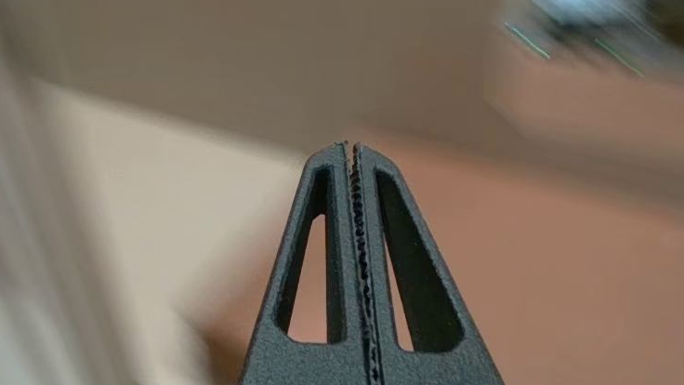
### Between the spot at pixel (x=60, y=204) and the spot at pixel (x=95, y=108), how much farther out is the latter?
Options: 1366 mm | 427 mm | 764 mm | 239 mm
764 mm

### which is deeper the spot at pixel (x=611, y=209) or the spot at pixel (x=172, y=186)
Options: the spot at pixel (x=172, y=186) | the spot at pixel (x=611, y=209)
the spot at pixel (x=172, y=186)

### What's the front-to-back distance from the spot at pixel (x=65, y=245) to the spot at pixel (x=585, y=311), relative to the camera?
Options: 213 mm | 339 mm
213 mm

### Judging from the image, how far is the spot at pixel (x=65, y=245) from the spot at pixel (x=585, y=311)?
Options: 260 mm | 951 mm | 497 mm | 1819 mm
497 mm

### How far does the spot at pixel (x=162, y=175) lie from the point of view of this shot?
Options: 978 mm | 449 mm
978 mm

### If you stretched a string from the spot at pixel (x=95, y=108) straight to the spot at pixel (x=611, y=209), how long would it be?
Options: 530 mm | 933 mm
933 mm

### Q: distance between the spot at pixel (x=172, y=186) and the spot at pixel (x=60, y=204)?
Options: 560 mm | 265 mm
560 mm

